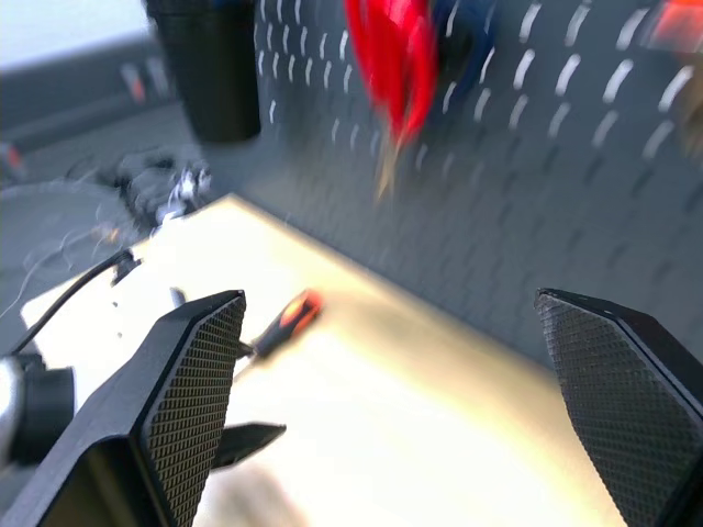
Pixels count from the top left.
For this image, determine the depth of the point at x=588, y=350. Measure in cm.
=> The point at x=588, y=350 sits about 8.3 cm away.
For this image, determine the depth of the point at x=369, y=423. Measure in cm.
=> The point at x=369, y=423 sits about 33.7 cm away.
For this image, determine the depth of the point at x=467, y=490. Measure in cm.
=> The point at x=467, y=490 sits about 28.9 cm away.
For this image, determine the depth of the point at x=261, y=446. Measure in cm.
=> The point at x=261, y=446 sits about 25.8 cm away.
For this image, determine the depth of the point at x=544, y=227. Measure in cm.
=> The point at x=544, y=227 sits about 27.0 cm away.
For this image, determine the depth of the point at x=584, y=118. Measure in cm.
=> The point at x=584, y=118 sits about 21.4 cm away.
